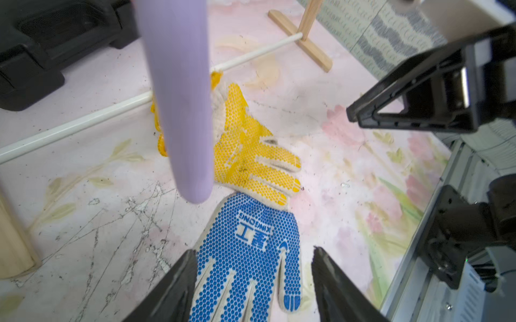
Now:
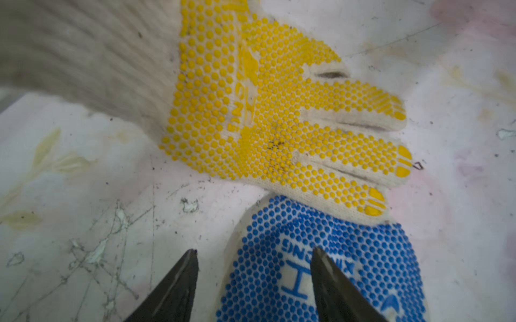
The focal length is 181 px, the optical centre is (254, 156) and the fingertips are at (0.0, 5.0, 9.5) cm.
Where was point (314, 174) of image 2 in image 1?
[258, 184]
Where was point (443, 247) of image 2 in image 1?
[311, 229]
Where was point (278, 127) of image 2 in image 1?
[245, 162]
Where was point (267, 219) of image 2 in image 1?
[233, 202]
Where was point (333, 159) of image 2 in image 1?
[266, 180]
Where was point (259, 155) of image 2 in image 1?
[234, 173]
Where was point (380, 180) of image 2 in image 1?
[286, 192]
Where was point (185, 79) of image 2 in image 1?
[219, 144]
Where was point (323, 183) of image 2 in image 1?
[262, 189]
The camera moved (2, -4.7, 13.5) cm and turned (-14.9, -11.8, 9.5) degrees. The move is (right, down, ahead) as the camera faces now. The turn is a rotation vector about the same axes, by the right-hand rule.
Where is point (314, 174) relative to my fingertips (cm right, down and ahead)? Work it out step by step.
In image 1: (258, 184)
Lens distortion: small, but non-square pixels can throw off triangulation
Depth by eye: about 11.5 cm
Right of the camera = (x - centre x) * depth / focal length = (314 - 254) * 11.5 / 181 = 3.8 cm
Down from the camera = (y - centre y) * depth / focal length = (174 - 156) * 11.5 / 181 = 1.1 cm
Offset = (right, down, depth) - fingertips = (3.8, 1.1, 11.5) - (0.0, 5.0, 9.5) = (3.8, -3.9, 2.0) cm
Is that point where the fingertips would close? no
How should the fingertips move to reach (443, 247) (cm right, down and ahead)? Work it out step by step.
In image 1: (311, 229)
Lens distortion: small
With the camera's turn undone = (311, 229) rotated by (14.9, 11.8, -9.5) degrees = (358, 169)
Parallax in x = 358 - 443 = -85 px
Pixels from centre = 358 - 254 = 104 px
Depth = (focal length * move right - pixels from centre * move ahead) / parallax = (181 * 2 - 104 * 13.5) / (-85) = (362 - 1404) / (-85) = -1042 / (-85) = 12.3 cm
Right of the camera: about 12.8 cm
Down from the camera: about 5.7 cm
Offset = (right, down, depth) - fingertips = (12.8, 5.7, 12.3) - (0.0, 5.0, 9.5) = (12.8, 0.7, 2.8) cm
Is that point where the fingertips would close? no
